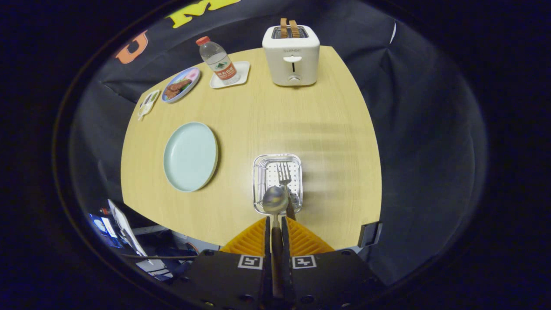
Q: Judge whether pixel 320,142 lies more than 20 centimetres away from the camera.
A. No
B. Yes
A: B
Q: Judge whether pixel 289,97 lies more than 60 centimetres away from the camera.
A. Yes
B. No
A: B
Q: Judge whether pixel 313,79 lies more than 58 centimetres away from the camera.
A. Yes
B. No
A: B
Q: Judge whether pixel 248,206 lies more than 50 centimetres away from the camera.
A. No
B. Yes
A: A
